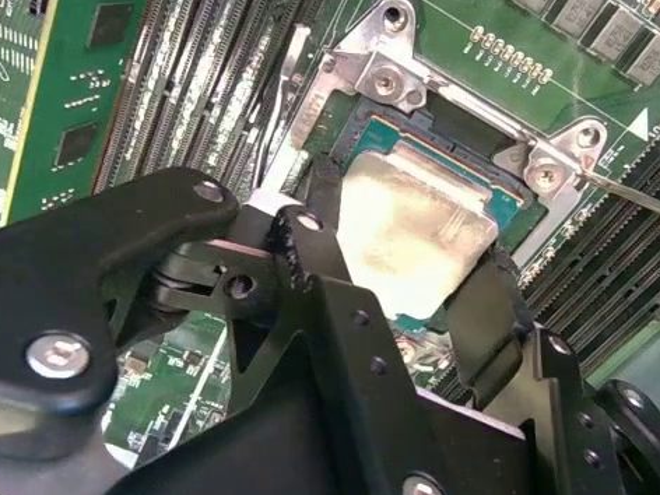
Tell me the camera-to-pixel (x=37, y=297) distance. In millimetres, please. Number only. 67
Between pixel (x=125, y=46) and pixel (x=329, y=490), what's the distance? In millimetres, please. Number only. 106
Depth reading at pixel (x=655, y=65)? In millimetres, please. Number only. 123
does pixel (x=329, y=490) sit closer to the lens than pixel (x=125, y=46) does yes
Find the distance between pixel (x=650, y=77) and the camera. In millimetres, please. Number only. 124
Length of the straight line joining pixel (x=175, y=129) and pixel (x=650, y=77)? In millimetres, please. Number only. 115
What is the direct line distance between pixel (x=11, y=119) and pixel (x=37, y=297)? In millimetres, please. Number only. 103
